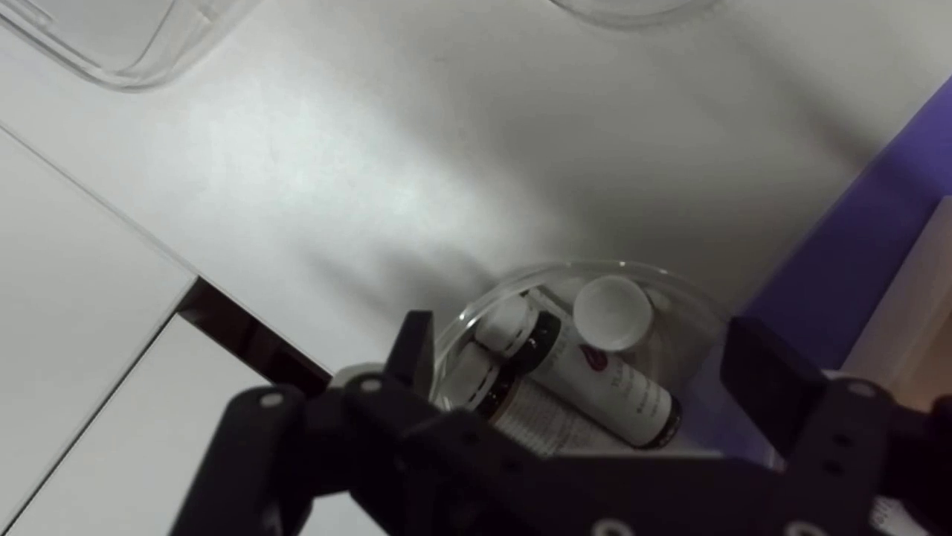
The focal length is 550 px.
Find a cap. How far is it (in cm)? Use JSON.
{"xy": [507, 324], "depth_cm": 19.2}
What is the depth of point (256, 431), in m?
0.10
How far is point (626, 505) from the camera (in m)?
0.08
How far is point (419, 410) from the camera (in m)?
0.10
